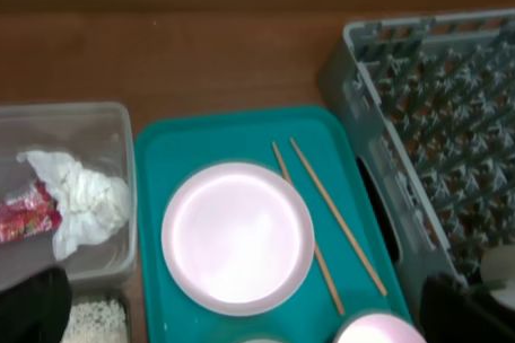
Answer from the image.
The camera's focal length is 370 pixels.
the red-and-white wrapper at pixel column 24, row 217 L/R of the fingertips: Left
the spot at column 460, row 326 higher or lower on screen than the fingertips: Lower
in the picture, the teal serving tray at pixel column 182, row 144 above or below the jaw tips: Above
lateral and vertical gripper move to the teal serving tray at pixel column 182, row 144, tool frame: 3.5 inches to the left, then 5.3 inches down
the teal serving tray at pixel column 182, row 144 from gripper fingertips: 16.7 inches
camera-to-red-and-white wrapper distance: 16.1 inches
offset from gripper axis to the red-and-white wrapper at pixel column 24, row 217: 9.9 inches to the left, then 6.7 inches down
